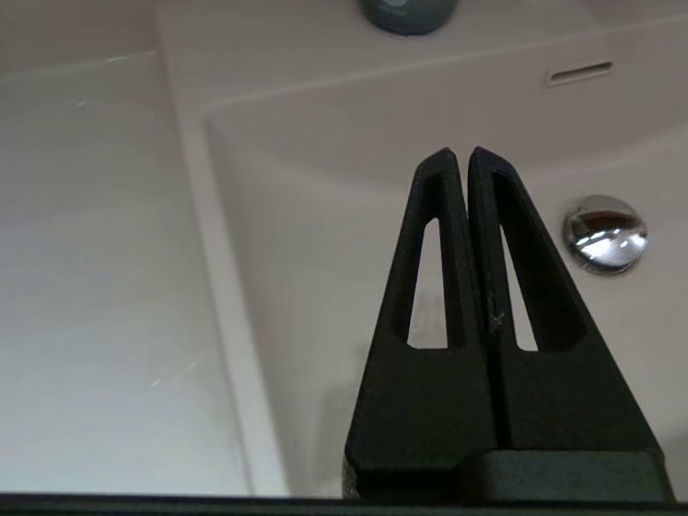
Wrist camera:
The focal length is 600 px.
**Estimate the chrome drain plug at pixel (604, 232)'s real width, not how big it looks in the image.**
67 millimeters

